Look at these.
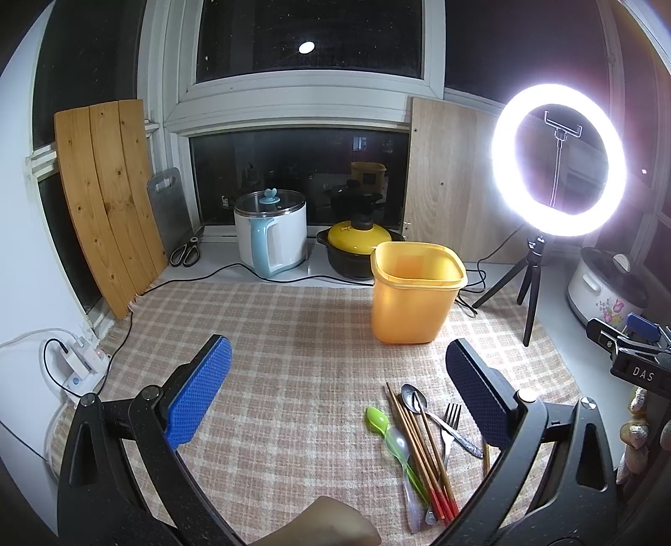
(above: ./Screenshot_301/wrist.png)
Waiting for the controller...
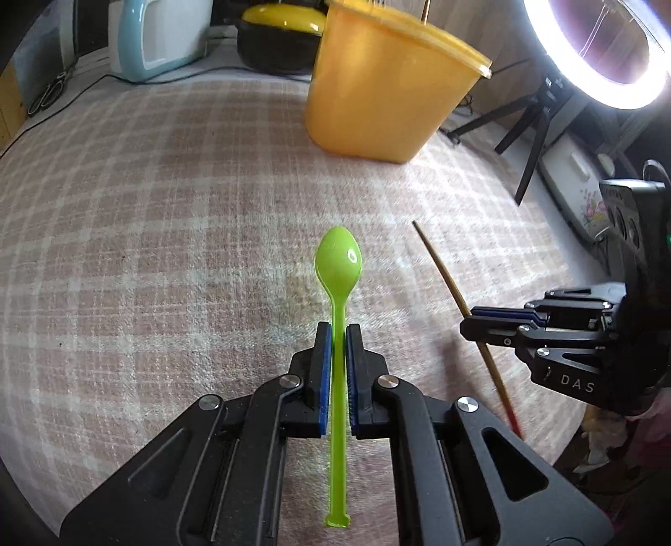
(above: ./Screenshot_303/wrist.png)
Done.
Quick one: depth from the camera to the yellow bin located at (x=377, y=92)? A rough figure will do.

16 centimeters

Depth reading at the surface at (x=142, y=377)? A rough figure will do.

10 centimeters

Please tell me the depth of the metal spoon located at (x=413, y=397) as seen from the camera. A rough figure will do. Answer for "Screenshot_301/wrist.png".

32 centimeters

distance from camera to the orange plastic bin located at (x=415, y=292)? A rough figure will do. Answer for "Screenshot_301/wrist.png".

34 centimeters

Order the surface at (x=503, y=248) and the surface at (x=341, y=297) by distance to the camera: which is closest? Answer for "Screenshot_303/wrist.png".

the surface at (x=341, y=297)

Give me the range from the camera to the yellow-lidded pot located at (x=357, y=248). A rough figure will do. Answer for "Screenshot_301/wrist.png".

53 centimeters

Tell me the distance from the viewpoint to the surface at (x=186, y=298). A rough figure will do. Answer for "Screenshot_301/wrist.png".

49 centimeters

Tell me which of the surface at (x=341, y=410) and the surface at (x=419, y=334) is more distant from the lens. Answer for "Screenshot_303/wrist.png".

the surface at (x=419, y=334)

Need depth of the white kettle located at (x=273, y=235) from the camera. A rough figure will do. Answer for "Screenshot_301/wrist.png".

52 centimeters

